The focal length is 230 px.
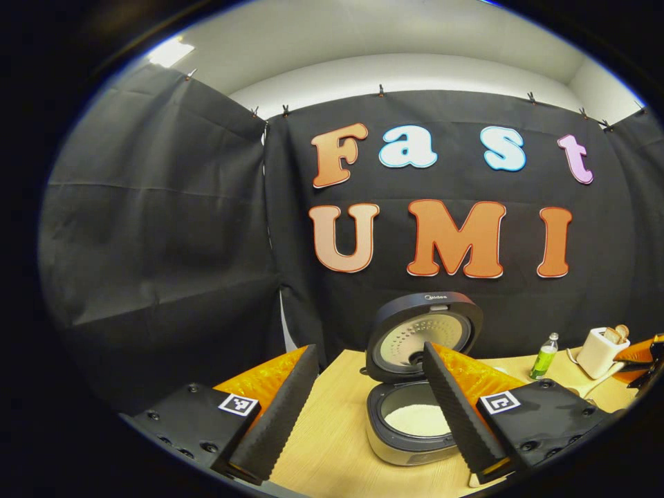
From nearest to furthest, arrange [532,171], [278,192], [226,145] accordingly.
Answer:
1. [532,171]
2. [226,145]
3. [278,192]

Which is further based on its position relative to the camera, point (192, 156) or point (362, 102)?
point (362, 102)

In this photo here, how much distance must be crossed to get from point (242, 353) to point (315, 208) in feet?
2.523

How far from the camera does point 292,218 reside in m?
1.009

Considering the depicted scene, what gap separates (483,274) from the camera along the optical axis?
63.7 centimetres

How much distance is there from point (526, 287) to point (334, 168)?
0.941 meters

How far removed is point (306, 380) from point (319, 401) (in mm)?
555

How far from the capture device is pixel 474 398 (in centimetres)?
6.0

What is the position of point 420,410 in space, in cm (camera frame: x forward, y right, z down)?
(34.7, 18.3, 42.5)

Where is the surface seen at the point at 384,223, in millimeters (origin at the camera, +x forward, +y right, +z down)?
(790, 193, -109)

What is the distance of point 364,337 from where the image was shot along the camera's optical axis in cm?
89.3

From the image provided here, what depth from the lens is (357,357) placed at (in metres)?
0.787

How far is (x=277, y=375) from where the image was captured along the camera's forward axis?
0.104 m

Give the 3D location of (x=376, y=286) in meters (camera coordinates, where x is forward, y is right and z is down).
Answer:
(0.834, 0.171, 0.164)

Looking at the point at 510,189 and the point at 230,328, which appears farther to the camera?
the point at 230,328

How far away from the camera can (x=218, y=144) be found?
76.4 cm

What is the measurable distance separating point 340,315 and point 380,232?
17.91 inches

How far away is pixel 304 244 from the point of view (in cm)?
100.8

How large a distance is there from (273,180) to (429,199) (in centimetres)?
73.0

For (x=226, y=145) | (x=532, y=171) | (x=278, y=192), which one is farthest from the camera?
(x=278, y=192)

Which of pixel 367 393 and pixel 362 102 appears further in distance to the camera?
pixel 362 102

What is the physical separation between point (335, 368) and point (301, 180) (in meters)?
0.897

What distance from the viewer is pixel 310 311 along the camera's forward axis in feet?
3.452
